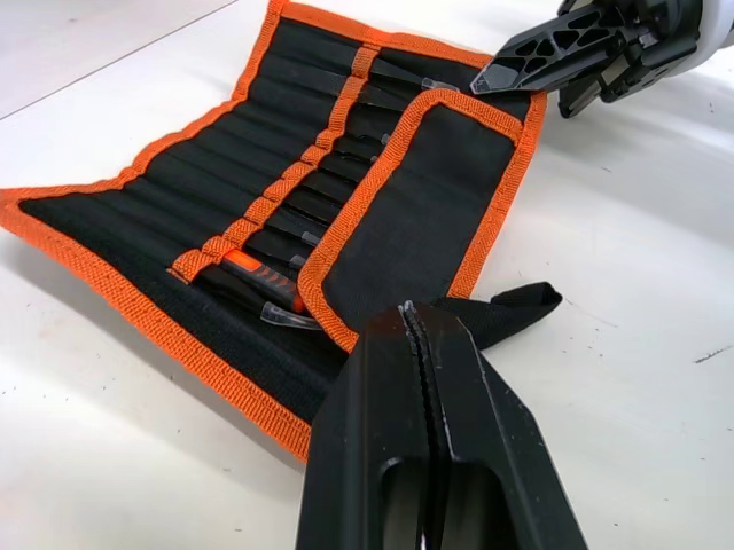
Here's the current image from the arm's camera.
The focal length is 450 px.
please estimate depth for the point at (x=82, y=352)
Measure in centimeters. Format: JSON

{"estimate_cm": 15.8}

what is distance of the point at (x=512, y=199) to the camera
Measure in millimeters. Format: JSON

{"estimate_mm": 199}

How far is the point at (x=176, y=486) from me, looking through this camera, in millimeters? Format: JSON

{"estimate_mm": 133}

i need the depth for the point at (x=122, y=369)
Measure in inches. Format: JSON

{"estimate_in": 6.1}

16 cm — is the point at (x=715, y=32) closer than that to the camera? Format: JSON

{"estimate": false}

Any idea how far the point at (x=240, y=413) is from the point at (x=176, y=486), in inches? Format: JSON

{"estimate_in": 1.1}

